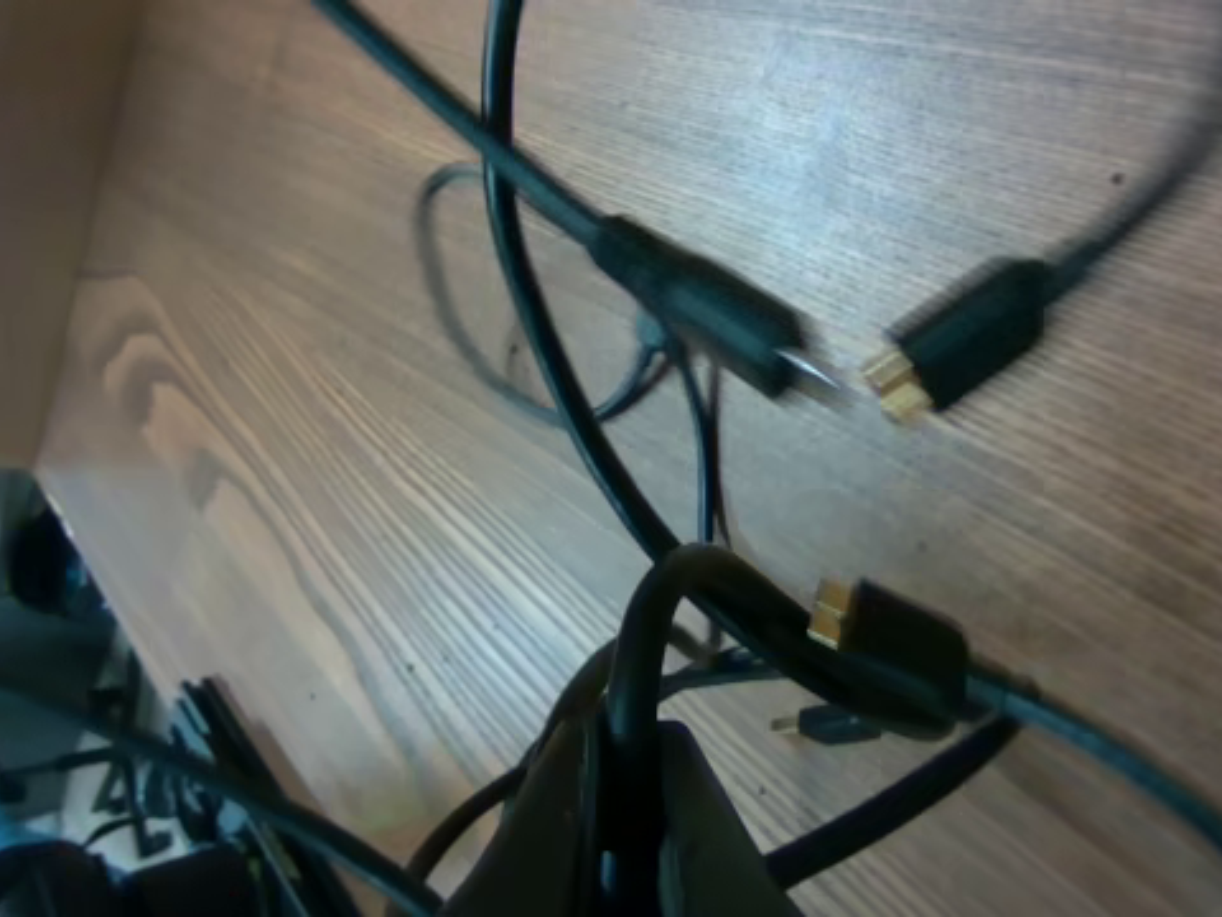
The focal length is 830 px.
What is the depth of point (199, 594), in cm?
54.8
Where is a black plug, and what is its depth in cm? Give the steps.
Location: (978, 327)
Endpoints: (939, 299), (993, 373)
Span in pixels = √((993 − 939)² + (373 − 299)²) = 92 px
Actual span ≈ 2.8 cm
Depth = focal length × actual span / span in pixels = 830 × 2.8 / 92 = 25.3 cm
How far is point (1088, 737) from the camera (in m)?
0.223
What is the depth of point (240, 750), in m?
0.493
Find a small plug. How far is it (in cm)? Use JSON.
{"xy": [831, 734], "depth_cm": 26.9}
